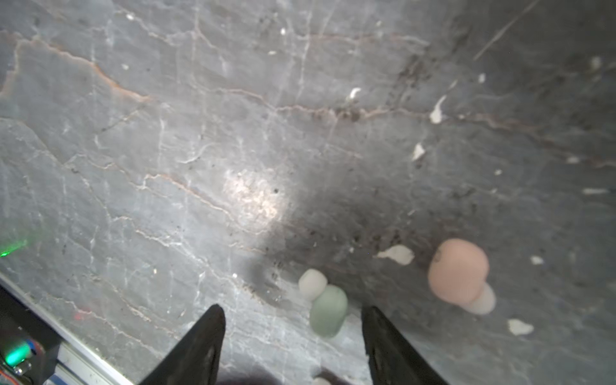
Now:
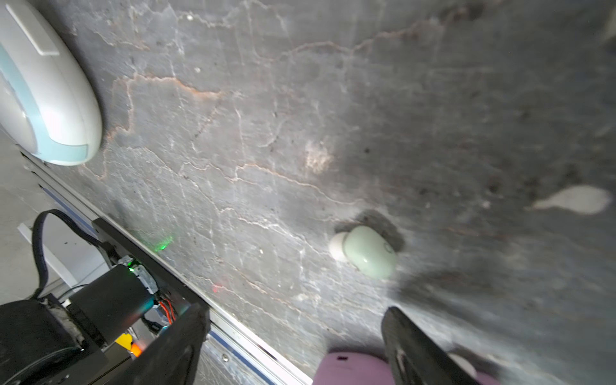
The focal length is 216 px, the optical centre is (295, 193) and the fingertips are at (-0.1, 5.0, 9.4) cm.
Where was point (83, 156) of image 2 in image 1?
out of view
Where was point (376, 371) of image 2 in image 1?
out of view
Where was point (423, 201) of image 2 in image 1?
[312, 240]
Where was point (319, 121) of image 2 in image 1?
[240, 155]
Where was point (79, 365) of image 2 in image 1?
out of view
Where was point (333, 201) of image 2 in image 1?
[241, 228]
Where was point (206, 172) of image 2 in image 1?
[106, 171]
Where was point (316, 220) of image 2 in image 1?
[222, 245]
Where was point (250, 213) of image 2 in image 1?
[151, 226]
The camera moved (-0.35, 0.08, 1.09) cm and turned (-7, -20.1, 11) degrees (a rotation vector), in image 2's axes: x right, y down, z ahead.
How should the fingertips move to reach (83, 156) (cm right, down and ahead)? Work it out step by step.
Match in image 1: out of view, so can't triangulate
Estimated depth ≈ 17.0 cm
Right of the camera = (x - centre x) · depth / focal length = (83 - 295) · 17.0 / 216 = -16.7 cm
Down from the camera = (y - centre y) · depth / focal length = (156 - 193) · 17.0 / 216 = -2.9 cm
Offset = (right, down, depth) - fingertips = (-16.7, -2.9, 17.0) - (-0.1, 5.0, 9.4) = (-16.6, -7.9, 7.6) cm
Would the fingertips close on that exact spot? no
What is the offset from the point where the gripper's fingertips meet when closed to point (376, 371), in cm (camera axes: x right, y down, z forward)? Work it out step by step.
Match in image 1: out of view, so can't triangulate
Estimated depth ≈ 11.6 cm
Right of the camera ≈ 4.4 cm
Down from the camera ≈ 9.0 cm
Offset = (right, down, depth) - fingertips = (4.4, 9.0, 11.6) - (-0.1, 5.0, 9.4) = (4.5, 4.0, 2.2) cm
Would the fingertips close on that exact spot? no
